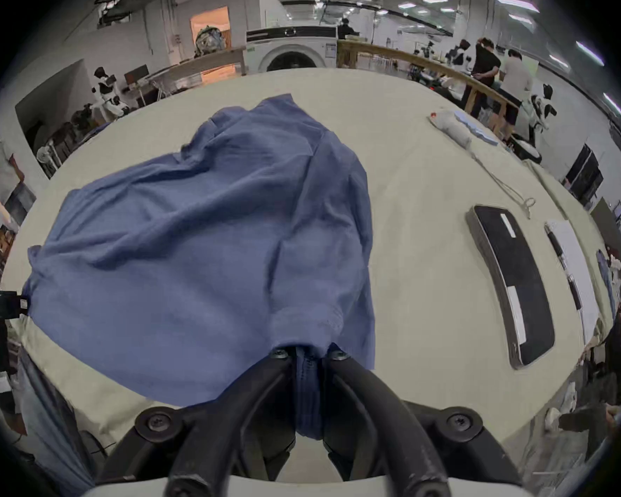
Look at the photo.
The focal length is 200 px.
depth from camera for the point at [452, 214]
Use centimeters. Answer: 16.6 cm.
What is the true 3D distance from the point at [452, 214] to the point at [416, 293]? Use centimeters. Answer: 10.4 cm.
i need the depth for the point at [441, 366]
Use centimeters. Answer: 9.5 cm.
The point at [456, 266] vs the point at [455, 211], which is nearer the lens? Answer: The point at [456, 266].
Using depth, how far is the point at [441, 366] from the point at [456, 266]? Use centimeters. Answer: 8.1 cm.
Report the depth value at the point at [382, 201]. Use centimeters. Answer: 17.4 cm.
